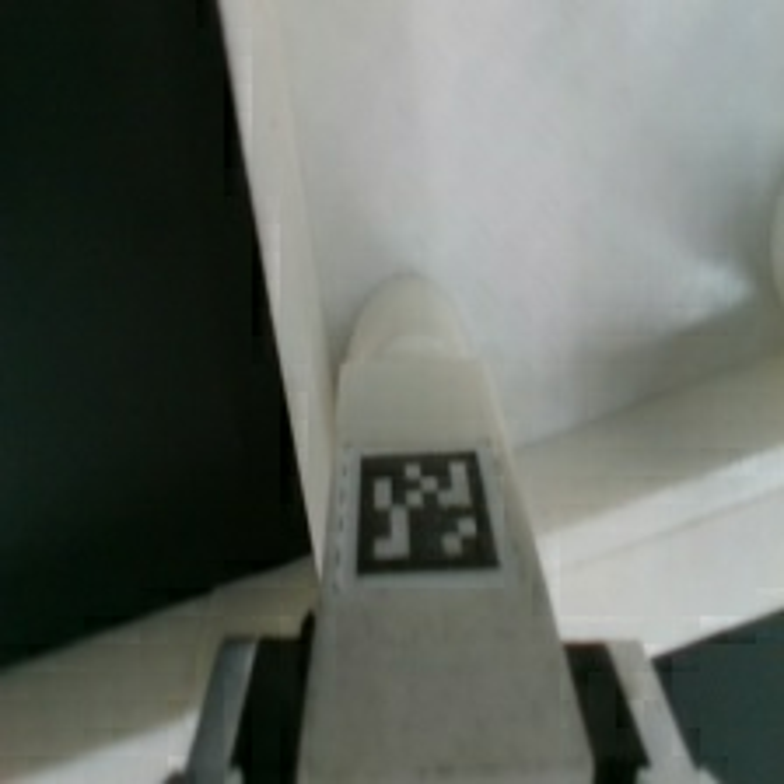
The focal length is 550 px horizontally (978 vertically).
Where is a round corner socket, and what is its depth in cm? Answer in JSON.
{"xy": [411, 316], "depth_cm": 11.0}
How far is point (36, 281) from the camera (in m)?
0.138
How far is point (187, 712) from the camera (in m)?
0.137
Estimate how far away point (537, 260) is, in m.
0.144
